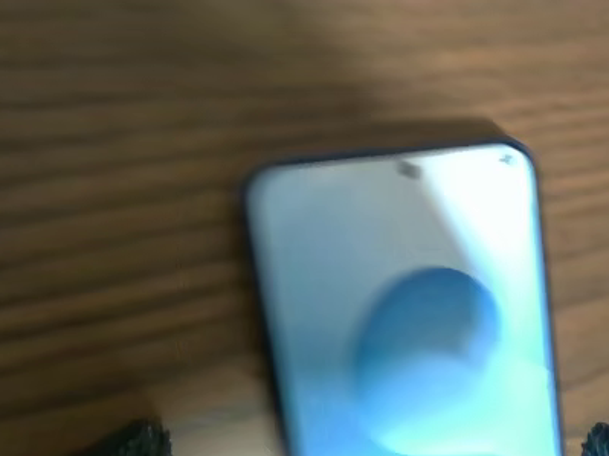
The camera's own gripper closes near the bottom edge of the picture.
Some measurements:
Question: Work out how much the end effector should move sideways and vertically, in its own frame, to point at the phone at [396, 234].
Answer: right: 0.006 metres; up: 0.031 metres

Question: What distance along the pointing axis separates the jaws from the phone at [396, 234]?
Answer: approximately 0.033 metres

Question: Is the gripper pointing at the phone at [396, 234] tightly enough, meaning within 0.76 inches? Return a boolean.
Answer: false

